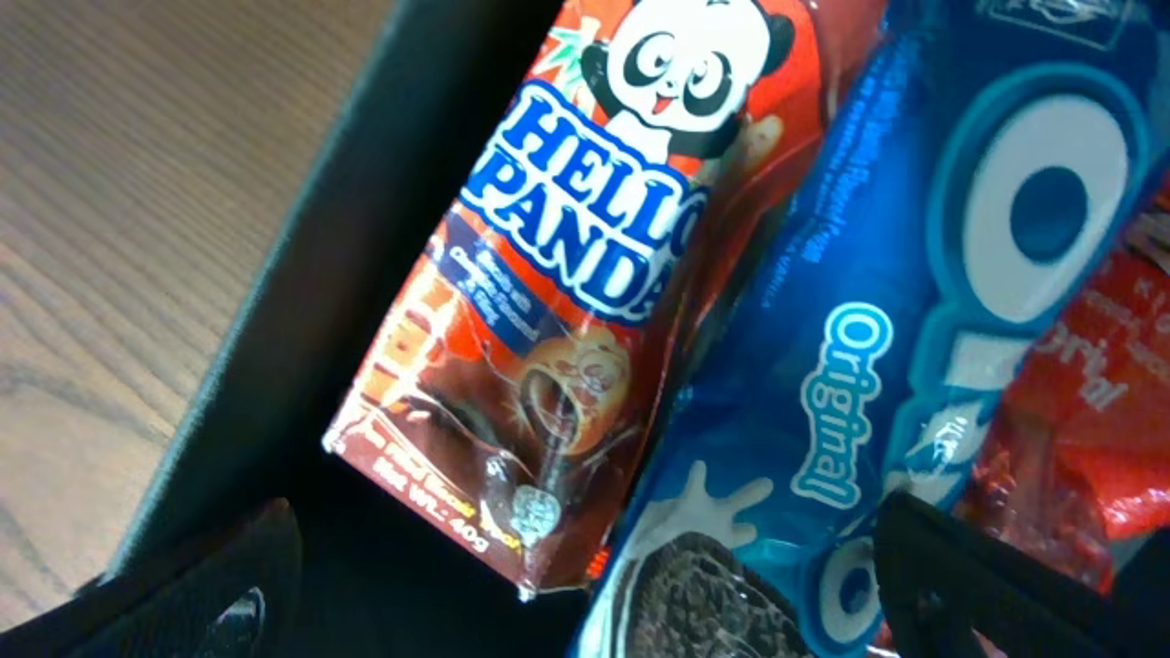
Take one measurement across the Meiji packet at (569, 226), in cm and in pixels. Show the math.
Real size ≈ 4.9 cm
Endpoints: (471, 174), (705, 300)
Size in the image = √((705 - 471)² + (300 - 174)²) = 266 px
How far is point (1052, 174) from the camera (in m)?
0.075
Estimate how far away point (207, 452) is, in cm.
10.4
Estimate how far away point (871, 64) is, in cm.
8.4
